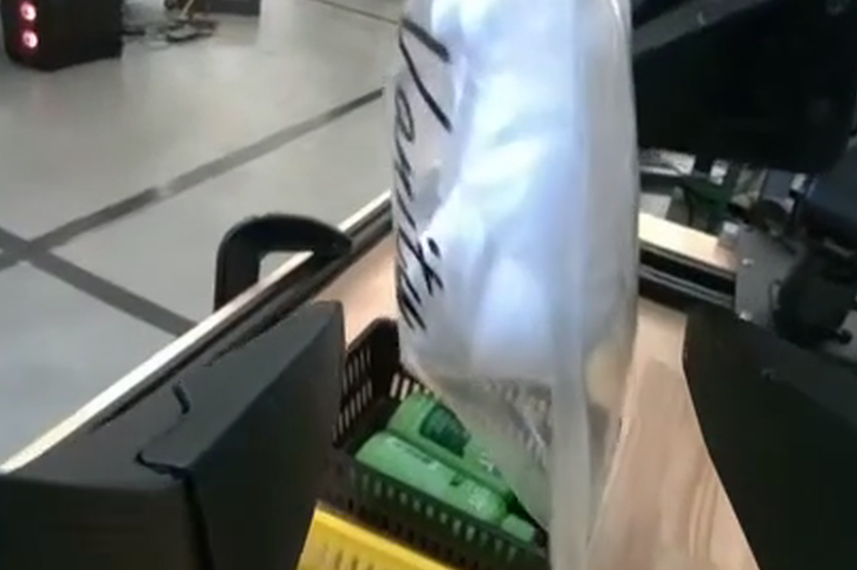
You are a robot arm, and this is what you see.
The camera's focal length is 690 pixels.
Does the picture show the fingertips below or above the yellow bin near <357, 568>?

The fingertips appear above the yellow bin near <357, 568> in the picture.

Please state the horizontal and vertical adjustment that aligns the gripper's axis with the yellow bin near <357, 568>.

The gripper should go 5.1 cm left and 17.7 cm down.

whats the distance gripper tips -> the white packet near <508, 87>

Roughly 4.6 cm.

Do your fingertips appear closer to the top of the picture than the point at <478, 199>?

No.

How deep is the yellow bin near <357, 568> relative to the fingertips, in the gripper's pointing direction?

Still 12.5 cm.

